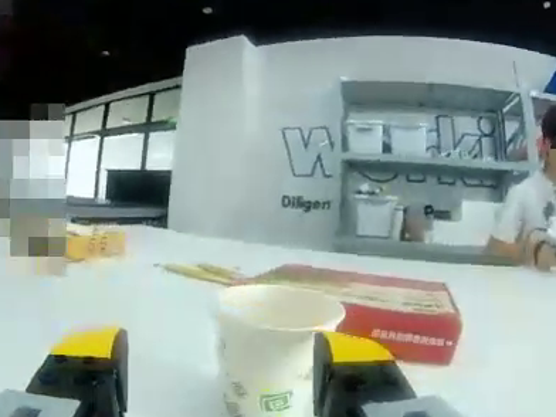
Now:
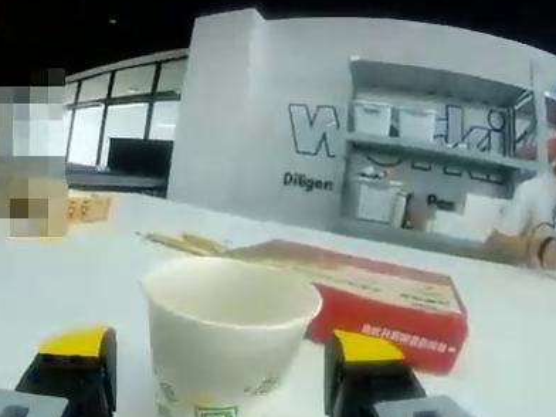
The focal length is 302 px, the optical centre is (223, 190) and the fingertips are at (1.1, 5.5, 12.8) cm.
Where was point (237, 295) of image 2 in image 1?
[286, 308]
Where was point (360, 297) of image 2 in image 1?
[369, 307]
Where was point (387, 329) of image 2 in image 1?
[393, 331]
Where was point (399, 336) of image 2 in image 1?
[402, 337]
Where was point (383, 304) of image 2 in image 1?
[388, 311]
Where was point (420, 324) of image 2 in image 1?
[420, 324]
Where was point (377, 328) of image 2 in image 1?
[385, 331]
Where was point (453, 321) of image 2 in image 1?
[448, 320]
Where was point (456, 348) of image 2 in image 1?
[452, 341]
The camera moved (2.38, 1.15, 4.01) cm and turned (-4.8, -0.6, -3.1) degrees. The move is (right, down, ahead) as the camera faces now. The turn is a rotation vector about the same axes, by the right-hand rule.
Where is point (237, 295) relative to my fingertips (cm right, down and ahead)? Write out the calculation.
Match in image 1: (286, 308)
Lens distortion: too large to triangulate
Depth ≈ 12.2 cm
Right of the camera ≈ 0.6 cm
Down from the camera ≈ 4.4 cm
From the fingertips = (right, down, depth) - fingertips = (0.6, 4.4, 12.2) - (1.1, 5.5, 12.8) = (-0.5, -1.1, -0.6) cm
If I closed now, would that point be between the fingertips? maybe
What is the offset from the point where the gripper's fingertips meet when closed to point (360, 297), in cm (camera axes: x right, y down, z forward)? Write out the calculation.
Match in image 1: (369, 307)
Lens distortion: too large to triangulate
Depth ≈ 19.2 cm
Right of the camera ≈ 9.9 cm
Down from the camera ≈ 7.7 cm
From the fingertips = (right, down, depth) - fingertips = (9.9, 7.7, 19.2) - (1.1, 5.5, 12.8) = (8.8, 2.2, 6.4) cm
If I closed now, would that point be between the fingertips? no
